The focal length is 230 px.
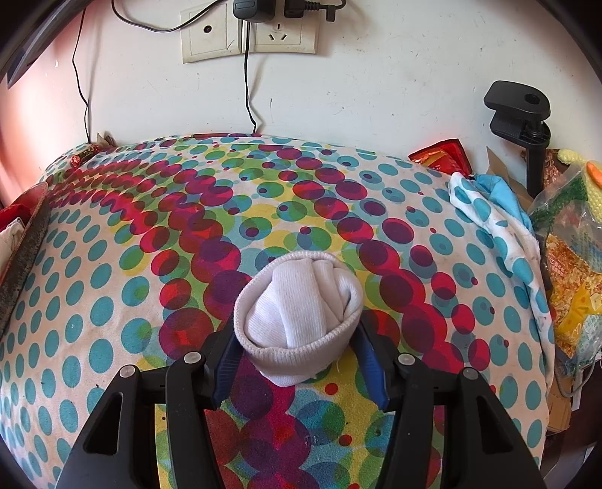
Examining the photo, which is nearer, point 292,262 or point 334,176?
point 292,262

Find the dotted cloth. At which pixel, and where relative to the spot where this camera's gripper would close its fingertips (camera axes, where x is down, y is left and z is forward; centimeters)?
(150,263), offset (-3.1, 11.1, 1.6)

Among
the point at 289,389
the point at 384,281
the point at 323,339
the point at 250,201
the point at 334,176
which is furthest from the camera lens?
the point at 334,176

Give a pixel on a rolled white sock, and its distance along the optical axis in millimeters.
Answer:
[301, 312], 83 millimeters

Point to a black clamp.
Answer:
(523,112)

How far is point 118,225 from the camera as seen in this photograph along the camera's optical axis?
0.168m

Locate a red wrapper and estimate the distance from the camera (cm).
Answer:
[441,154], 22.9 cm

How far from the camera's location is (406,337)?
0.395ft

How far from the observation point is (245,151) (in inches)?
9.70

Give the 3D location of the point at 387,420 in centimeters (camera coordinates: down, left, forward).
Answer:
(8.5, -4.5, 9.0)

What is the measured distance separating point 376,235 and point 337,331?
108 millimetres

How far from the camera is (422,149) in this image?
0.242 metres

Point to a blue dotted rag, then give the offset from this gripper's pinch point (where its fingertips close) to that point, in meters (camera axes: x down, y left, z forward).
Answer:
(496, 218), offset (-0.071, -0.180, 0.025)

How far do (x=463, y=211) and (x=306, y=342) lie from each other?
0.218 metres

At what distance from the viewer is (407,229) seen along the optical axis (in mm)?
177

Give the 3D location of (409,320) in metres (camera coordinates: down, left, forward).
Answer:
(0.040, -0.067, 0.127)

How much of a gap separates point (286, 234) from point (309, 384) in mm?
103

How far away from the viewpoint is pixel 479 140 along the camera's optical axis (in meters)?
0.207

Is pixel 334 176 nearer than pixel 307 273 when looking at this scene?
No

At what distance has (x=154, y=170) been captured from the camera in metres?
0.224

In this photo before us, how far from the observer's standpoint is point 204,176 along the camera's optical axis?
212mm

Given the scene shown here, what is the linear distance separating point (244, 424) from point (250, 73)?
0.324 metres
